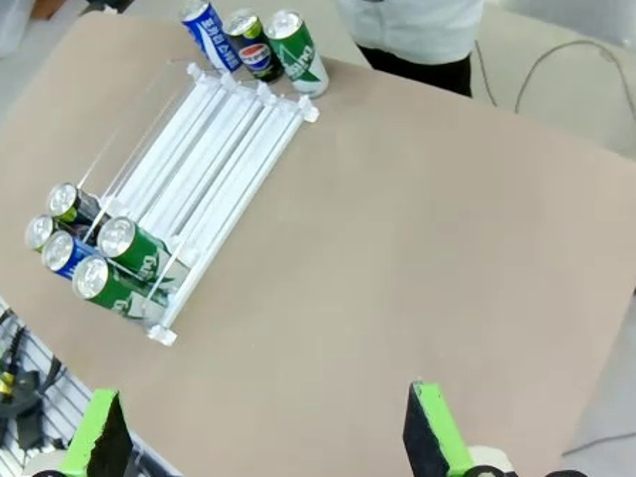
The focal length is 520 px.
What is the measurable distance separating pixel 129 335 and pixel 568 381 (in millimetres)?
609

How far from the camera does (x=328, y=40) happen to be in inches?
74.00

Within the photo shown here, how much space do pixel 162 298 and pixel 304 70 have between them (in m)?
0.360

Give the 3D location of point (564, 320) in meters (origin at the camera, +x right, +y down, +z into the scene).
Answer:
(0.260, 0.085, 0.499)

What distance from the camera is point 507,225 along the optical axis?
0.563 metres

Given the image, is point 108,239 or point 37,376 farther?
point 37,376

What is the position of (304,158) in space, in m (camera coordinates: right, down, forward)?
(-0.018, -0.113, 0.723)

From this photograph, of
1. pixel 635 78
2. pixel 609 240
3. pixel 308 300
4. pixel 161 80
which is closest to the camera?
pixel 609 240

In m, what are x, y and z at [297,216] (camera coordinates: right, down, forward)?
(-0.027, -0.030, 0.696)

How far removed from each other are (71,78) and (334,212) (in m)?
0.694

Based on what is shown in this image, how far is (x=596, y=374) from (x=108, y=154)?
81.1 centimetres

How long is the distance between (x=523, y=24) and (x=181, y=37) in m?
1.337

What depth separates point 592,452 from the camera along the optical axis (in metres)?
1.128

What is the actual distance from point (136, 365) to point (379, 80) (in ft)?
1.798

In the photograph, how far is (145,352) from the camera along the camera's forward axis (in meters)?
0.728

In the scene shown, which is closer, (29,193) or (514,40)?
(29,193)

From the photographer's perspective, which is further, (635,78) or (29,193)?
(635,78)

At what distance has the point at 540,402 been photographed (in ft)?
1.581

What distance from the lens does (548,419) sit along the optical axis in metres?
0.471

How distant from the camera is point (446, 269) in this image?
0.580 m

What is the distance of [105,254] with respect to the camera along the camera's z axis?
0.564m

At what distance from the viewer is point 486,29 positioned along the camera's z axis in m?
1.740

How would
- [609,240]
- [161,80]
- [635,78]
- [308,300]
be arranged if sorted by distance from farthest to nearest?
[635,78]
[161,80]
[308,300]
[609,240]
